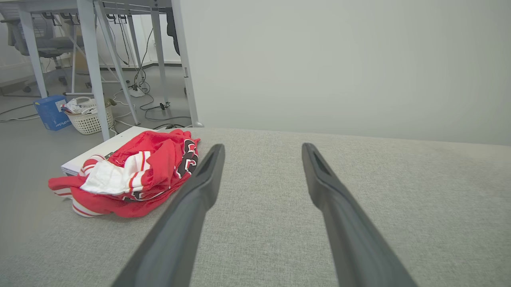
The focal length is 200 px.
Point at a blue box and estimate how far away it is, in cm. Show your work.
Pixel: (50, 115)
Opposite edges: (48, 96), (60, 129)
Span in the image = sqrt((60 - 48)^2 + (129 - 96)^2) = 35 px
Physical span: about 21.7 cm
Depth = focal length * physical span / span in the image = 200 * 21.7 / 35 = 124.0 cm
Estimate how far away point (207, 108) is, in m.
0.738
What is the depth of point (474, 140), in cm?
61.4
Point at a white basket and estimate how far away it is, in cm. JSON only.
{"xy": [90, 119], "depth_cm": 114.2}
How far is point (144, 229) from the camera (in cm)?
24.2
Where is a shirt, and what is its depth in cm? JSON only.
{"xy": [132, 179], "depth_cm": 22.5}
